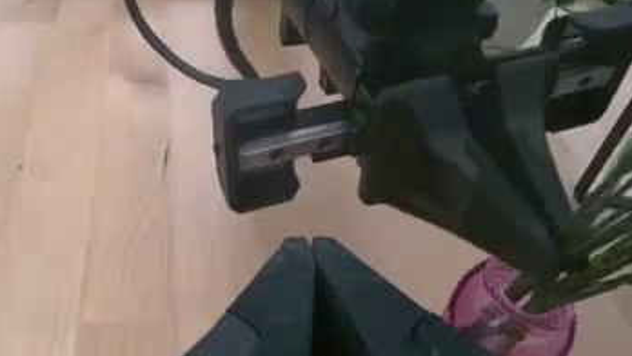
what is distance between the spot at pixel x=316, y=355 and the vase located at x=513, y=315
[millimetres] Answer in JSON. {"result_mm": 149}
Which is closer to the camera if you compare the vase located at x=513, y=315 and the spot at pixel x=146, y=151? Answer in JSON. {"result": "vase located at x=513, y=315"}
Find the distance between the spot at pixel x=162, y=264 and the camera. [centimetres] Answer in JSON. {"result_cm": 30.4}
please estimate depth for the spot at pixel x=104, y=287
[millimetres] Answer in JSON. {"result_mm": 286}
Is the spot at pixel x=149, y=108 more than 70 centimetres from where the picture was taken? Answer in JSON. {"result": false}
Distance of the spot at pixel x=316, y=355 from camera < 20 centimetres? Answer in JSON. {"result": true}
